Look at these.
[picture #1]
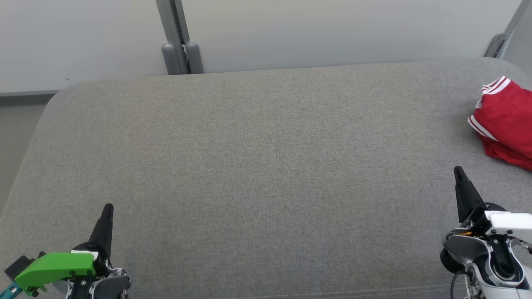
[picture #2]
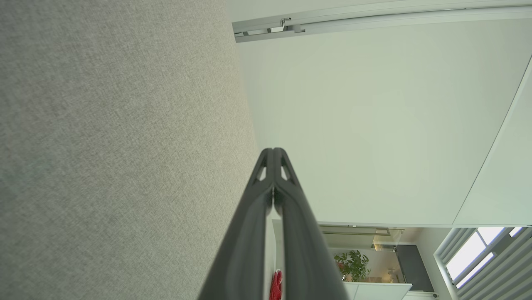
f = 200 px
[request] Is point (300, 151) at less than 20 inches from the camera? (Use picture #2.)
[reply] No
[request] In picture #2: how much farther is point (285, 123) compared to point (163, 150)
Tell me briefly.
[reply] My estimate is 24.8 inches.
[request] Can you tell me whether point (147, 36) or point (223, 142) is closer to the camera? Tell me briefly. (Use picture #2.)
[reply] Point (147, 36) is closer to the camera.
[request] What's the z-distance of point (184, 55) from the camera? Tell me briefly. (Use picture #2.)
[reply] Its depth is about 8.4 inches.
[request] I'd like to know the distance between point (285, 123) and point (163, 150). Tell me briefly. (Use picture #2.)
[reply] About 25.9 inches, straight-line.
